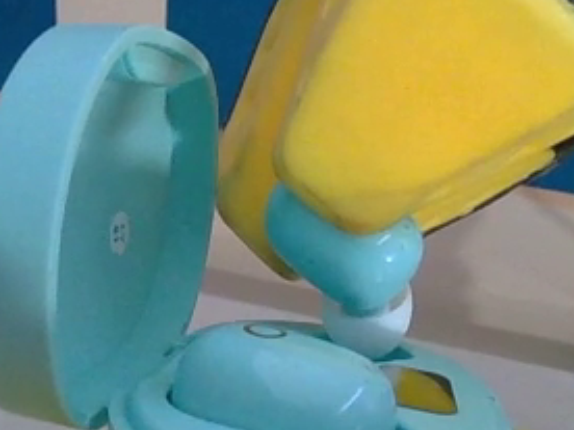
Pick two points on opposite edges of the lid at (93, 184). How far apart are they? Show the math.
Physical span ≈ 4.4 cm
Endpoints: (61, 422), (115, 25)
Apparent span = √((115 - 61)² + (422 - 25)²) = 401 px
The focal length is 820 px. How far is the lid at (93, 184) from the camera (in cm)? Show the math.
Distance = focal length · physical span / apparent span = 820 · 4.4 / 401 = 9.0 cm
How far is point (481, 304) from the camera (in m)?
0.735
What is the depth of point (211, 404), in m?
0.077
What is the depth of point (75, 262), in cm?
9.4
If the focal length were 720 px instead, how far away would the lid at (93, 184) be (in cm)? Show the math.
Distance = focal length · physical span / apparent span = 720 · 4.4 / 401 = 7.9 cm
